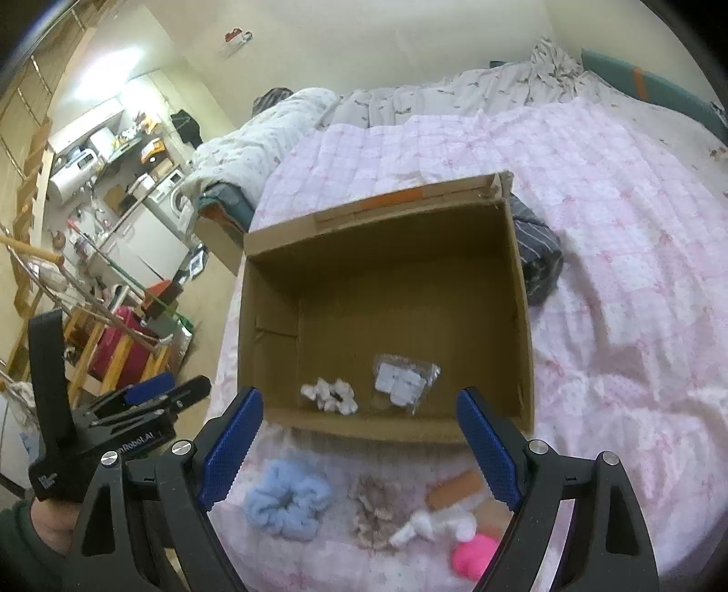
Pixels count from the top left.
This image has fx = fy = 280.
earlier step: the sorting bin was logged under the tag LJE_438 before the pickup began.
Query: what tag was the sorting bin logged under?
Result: LJE_438
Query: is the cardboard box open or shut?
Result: open
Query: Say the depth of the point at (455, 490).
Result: 206 mm.
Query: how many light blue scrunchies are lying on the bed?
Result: there's one light blue scrunchie.
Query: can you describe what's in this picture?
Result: a gripper with blue-padded fingers reaches over a bed with a pink and white cover, where a cardboard container and some soft hair ties are laid out, with a cluttered kitchen area off to the left.
